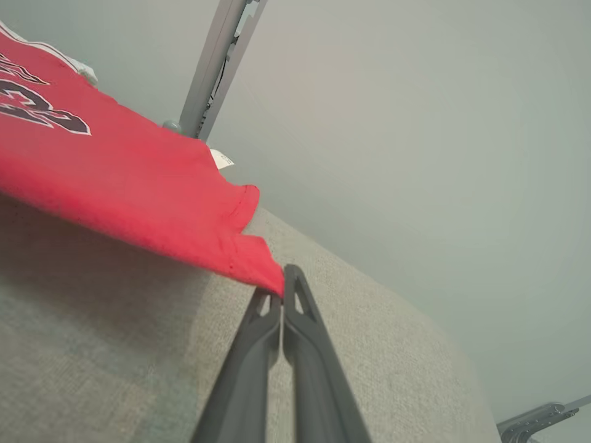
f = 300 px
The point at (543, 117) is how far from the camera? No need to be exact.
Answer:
46cm
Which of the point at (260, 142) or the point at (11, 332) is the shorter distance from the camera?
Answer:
The point at (11, 332)
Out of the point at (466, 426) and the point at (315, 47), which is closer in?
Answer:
The point at (466, 426)
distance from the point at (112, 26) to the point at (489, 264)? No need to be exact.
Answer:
80cm
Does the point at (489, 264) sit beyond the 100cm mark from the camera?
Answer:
No
